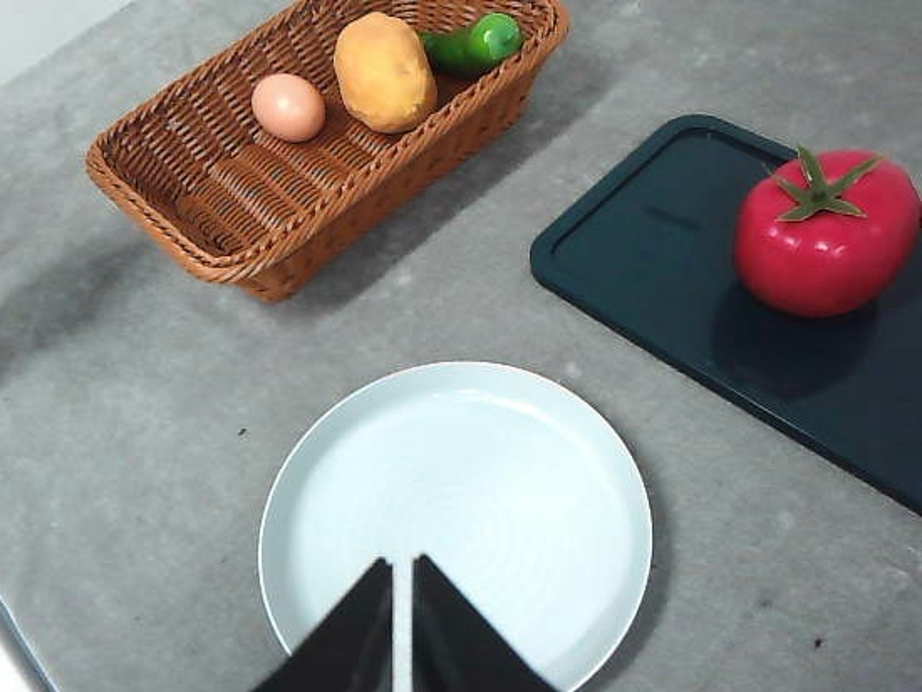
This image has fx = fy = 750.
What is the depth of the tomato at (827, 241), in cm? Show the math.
True size: about 7.9 cm
Endpoints: (825, 316), (830, 152)
Size in the image = sqrt((830 - 825)^2 + (316 - 152)^2) = 164 px
Distance from the camera = focal length * true size / size in the image = 750 * 7.9 / 164 = 36.1 cm
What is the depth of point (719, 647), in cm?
32.2
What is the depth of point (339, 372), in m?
0.444
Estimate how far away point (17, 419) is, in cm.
47.8
